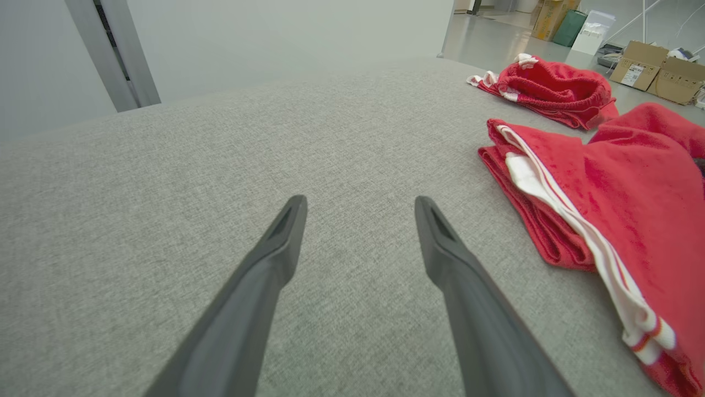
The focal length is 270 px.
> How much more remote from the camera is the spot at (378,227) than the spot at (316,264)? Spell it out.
two centimetres
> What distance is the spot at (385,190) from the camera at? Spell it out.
eighteen centimetres
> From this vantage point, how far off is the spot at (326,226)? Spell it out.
sixteen centimetres
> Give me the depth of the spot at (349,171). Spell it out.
twenty centimetres
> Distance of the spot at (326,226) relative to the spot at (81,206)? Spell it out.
fifteen centimetres
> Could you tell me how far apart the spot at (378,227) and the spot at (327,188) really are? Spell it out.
four centimetres
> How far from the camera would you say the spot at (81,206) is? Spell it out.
fifteen centimetres
